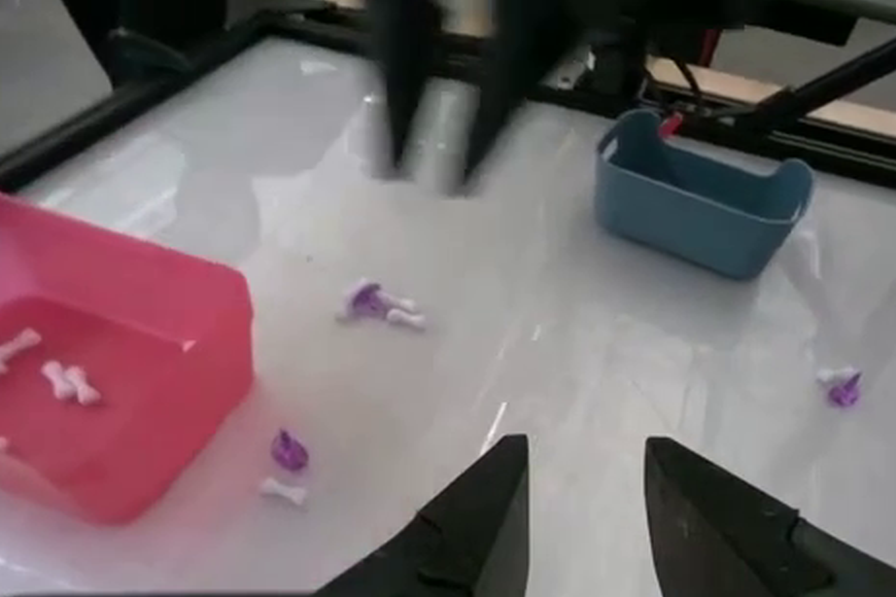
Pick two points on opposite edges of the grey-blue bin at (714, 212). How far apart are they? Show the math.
Physical span ~ 14.0 cm
Opposite edges: (596, 163), (792, 228)
Span in pixels = sqrt((792 - 596)**2 + (228 - 163)**2) = 206 px
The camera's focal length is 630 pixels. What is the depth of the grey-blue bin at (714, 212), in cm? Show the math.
Distance = focal length * physical span / span in pixels = 630 * 14.0 / 206 = 42.8 cm
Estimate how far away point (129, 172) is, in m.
0.470
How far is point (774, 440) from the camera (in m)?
0.367
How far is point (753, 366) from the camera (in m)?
0.406
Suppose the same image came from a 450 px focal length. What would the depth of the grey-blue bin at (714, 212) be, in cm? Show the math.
Distance = focal length * physical span / span in pixels = 450 * 14.0 / 206 = 30.6 cm
